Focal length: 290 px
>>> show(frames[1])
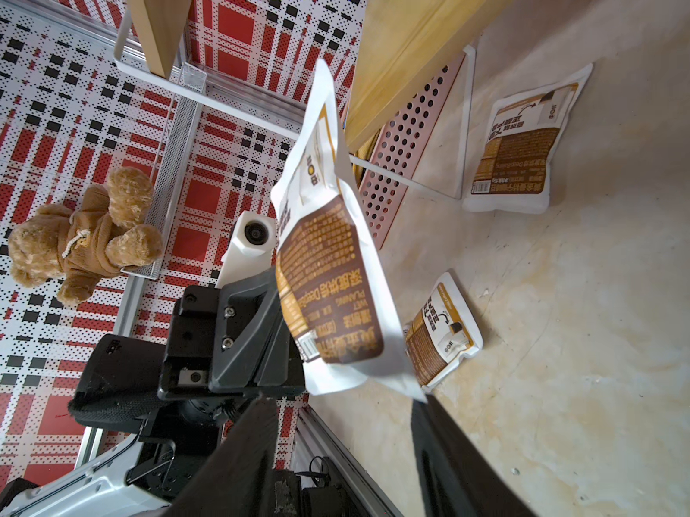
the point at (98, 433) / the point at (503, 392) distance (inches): 29.1
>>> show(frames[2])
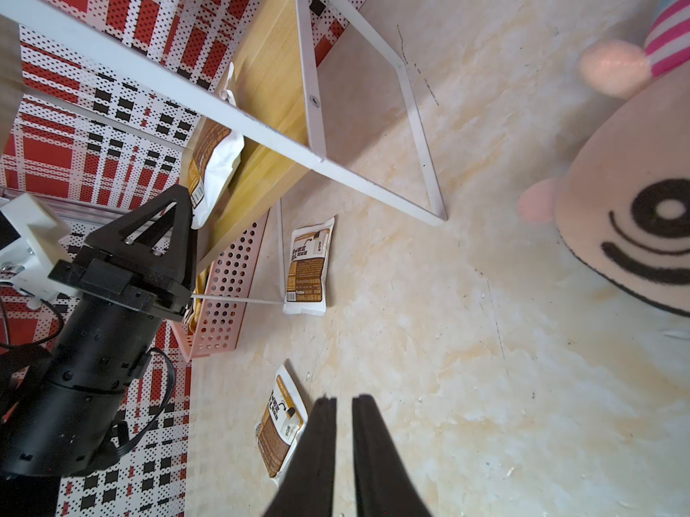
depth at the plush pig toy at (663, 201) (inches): 4.5
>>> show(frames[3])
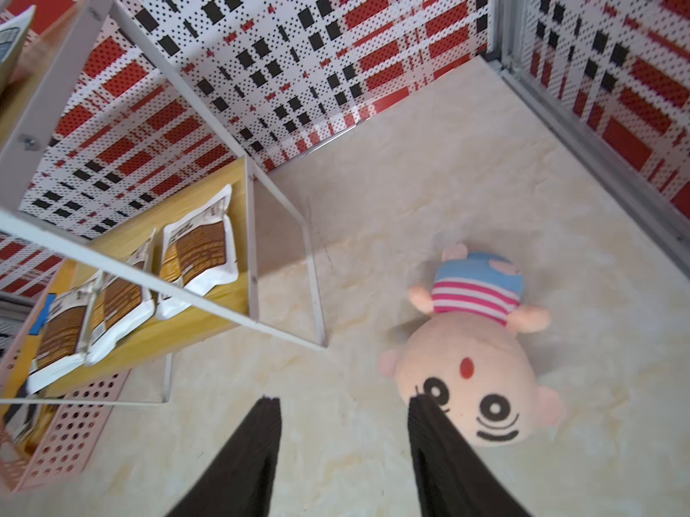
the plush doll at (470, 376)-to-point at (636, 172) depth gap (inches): 5.3
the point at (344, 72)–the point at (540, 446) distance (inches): 21.9
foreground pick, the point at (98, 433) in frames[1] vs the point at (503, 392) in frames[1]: point at (503, 392) in frames[1]
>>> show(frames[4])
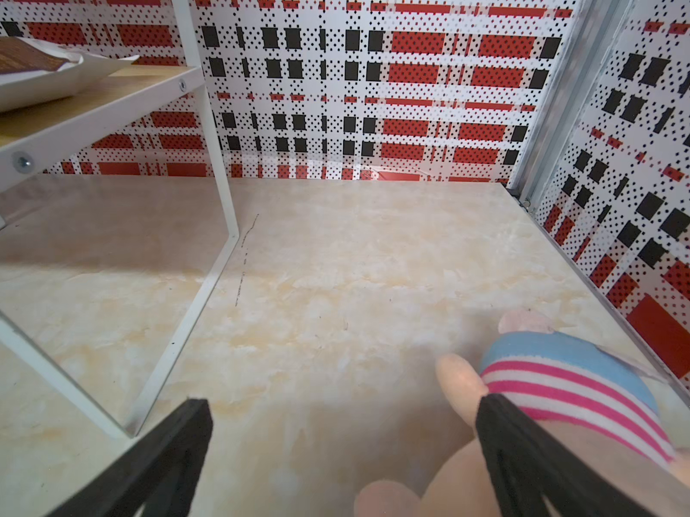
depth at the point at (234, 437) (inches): 7.4
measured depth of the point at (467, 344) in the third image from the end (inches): 9.7
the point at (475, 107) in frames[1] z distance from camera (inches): 14.8
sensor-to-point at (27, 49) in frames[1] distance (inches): 23.9
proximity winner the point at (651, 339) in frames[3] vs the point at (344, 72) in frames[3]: point at (651, 339) in frames[3]
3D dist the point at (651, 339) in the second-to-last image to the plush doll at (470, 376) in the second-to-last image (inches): 7.4
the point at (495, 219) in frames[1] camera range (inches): 12.2
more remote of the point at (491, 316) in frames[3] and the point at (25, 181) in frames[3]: point at (491, 316) in frames[3]
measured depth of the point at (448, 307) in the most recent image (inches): 10.8
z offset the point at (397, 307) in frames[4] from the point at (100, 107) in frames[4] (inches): 5.2
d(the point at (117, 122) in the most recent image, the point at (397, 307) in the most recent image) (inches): 9.3
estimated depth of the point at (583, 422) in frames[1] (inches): 8.2
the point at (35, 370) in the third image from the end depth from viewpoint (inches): 7.7
